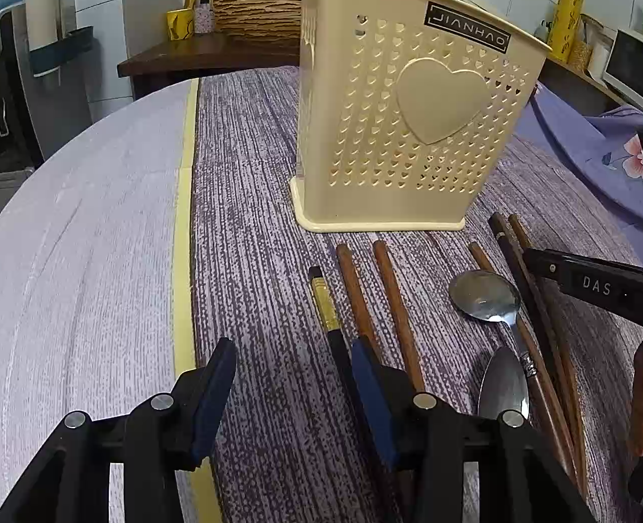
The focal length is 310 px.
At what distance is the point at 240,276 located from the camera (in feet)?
0.550

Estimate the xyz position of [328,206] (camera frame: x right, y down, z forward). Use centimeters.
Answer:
(0.4, -3.4, 18.8)

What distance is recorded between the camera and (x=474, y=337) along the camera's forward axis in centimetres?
16.2

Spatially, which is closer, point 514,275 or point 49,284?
point 49,284

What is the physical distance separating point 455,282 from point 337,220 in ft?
0.284

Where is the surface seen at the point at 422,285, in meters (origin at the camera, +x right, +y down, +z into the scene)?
(0.062, 0.015, 0.182)

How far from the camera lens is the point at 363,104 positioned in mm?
137

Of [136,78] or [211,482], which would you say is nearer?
[211,482]

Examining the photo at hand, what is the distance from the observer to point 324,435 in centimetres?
11.9

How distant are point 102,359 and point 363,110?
0.180 metres

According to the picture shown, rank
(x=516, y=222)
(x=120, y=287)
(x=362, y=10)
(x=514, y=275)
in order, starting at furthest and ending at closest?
(x=516, y=222)
(x=514, y=275)
(x=120, y=287)
(x=362, y=10)

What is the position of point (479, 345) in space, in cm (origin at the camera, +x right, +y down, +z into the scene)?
(9.3, 4.8, 15.8)

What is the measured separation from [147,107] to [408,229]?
333 mm

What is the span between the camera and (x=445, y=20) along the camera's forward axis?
0.101 meters

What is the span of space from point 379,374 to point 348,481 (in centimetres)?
6.2

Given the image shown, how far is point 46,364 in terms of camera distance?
0.358ft

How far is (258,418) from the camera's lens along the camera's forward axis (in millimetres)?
121

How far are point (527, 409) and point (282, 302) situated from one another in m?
0.145

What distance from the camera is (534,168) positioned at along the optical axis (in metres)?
0.348

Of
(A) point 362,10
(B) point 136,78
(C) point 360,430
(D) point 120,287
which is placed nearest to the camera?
(A) point 362,10

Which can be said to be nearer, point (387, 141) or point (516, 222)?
point (387, 141)

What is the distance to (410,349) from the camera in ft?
0.488

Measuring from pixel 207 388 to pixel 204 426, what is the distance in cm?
1.3
